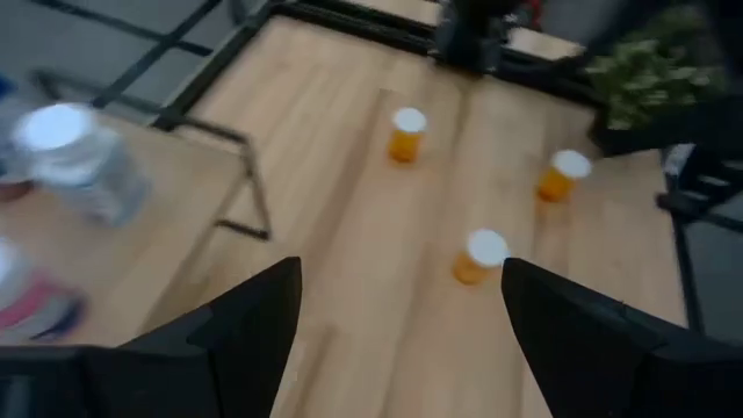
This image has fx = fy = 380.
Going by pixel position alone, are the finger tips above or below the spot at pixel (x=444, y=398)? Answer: above
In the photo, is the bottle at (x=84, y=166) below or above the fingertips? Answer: above
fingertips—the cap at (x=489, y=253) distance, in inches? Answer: 12.6in
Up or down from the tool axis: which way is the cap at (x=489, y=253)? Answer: down
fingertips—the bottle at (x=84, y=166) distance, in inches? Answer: 9.5in
